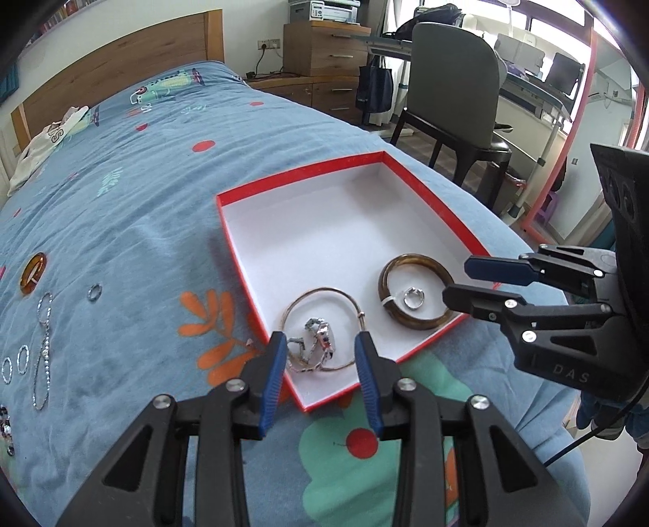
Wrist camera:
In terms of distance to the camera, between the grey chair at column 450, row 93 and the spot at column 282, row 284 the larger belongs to the grey chair at column 450, row 93.
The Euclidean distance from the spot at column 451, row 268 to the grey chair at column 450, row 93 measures 83 centimetres.
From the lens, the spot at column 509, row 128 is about 72 centimetres away.
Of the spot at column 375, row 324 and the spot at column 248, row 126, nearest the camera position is the spot at column 375, row 324.
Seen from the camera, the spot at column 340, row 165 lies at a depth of 26 centimetres.
